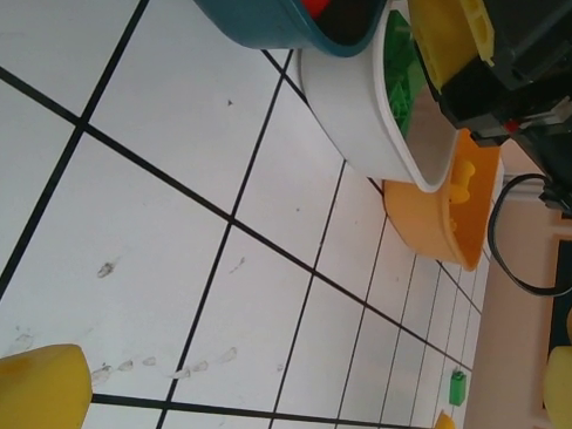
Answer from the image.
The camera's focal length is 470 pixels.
| the white tub at (359, 138) camera distance | 31.3 centimeters |
| the point at (342, 84) depth from viewpoint | 27.8 centimeters |
| measured distance the point at (193, 390) to the white tub at (359, 138) | 18.6 centimeters |
| d(the point at (342, 84), the point at (235, 205)) | 9.8 centimeters |
| estimated depth of the point at (74, 314) | 19.2 centimeters |
| the point at (301, 47) compared to the point at (99, 97), nearer | the point at (99, 97) |
| farther from viewpoint the point at (235, 205) vs the point at (265, 40) | the point at (235, 205) |
| distance from camera to the point at (193, 390) | 25.0 centimeters |
